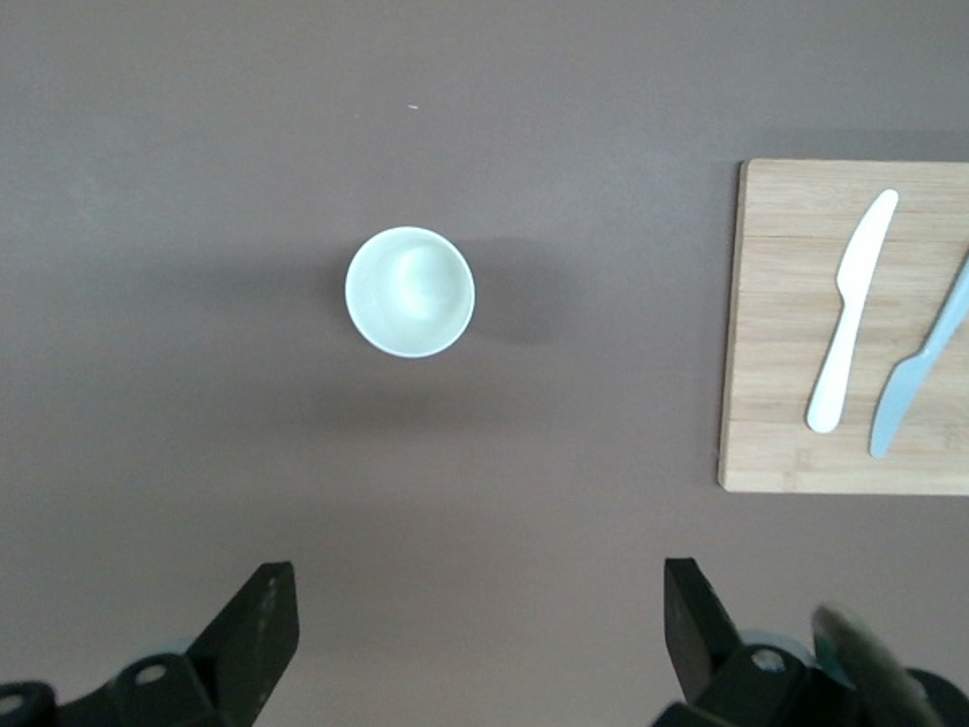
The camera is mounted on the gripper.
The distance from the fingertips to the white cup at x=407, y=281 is 27.8 cm.
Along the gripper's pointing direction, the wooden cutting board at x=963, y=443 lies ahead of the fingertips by 28.0 cm.
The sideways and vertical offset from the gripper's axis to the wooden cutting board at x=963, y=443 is 33.6 cm right and 4.7 cm down.
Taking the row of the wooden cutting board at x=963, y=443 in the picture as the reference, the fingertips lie below it.
